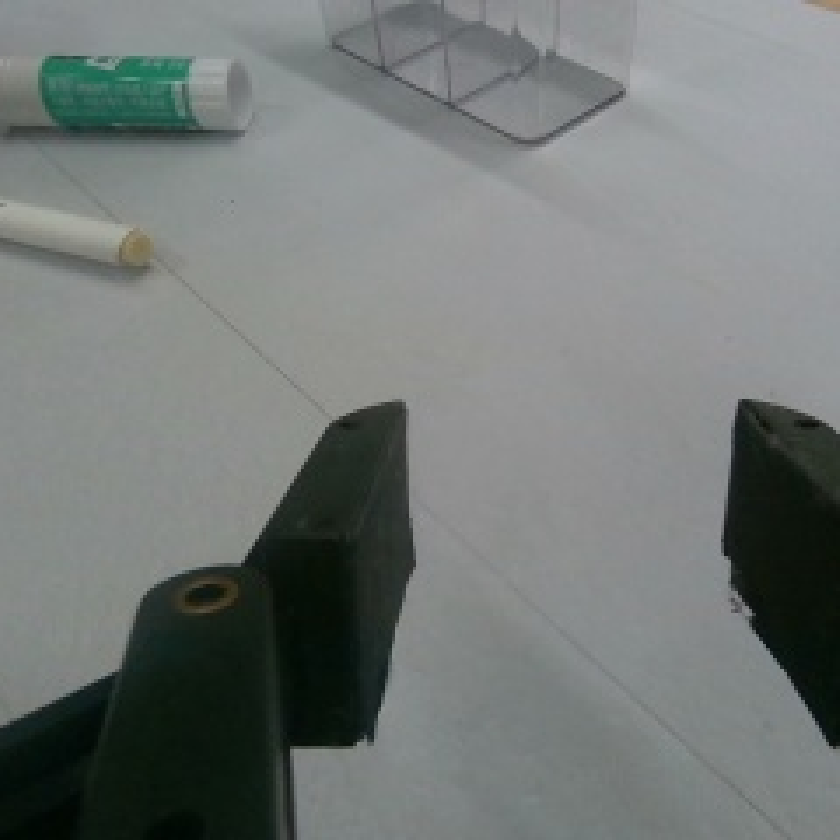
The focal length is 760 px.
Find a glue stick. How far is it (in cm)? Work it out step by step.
Position in the image: (64, 92)
Opposite edges: (113, 57), (113, 127)
Size in the image = 127 − 57 = 70 px
True size ≈ 2.4 cm
Depth = focal length × true size / size in the image = 760 × 2.4 / 70 = 26.1 cm
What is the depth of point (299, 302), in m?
0.228
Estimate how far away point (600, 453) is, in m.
0.190
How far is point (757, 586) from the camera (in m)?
0.093
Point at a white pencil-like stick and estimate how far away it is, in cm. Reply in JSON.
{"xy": [47, 229], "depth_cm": 24.1}
